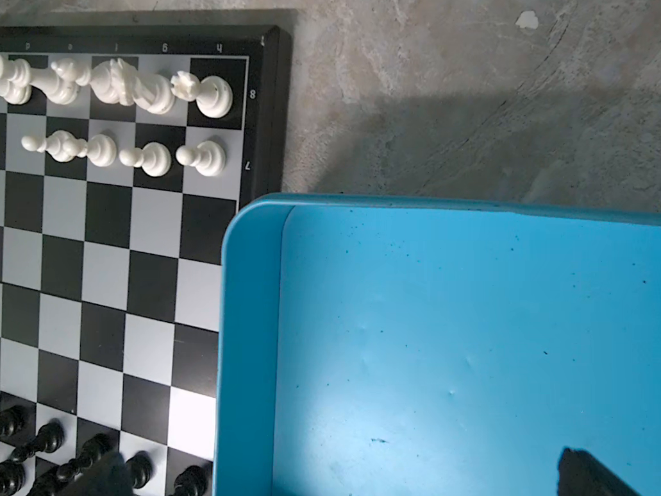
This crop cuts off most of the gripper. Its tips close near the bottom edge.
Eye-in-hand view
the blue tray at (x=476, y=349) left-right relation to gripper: Right
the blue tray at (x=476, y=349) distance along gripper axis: 0.088 m
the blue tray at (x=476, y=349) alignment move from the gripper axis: Right by 0.062 m / down by 0.045 m
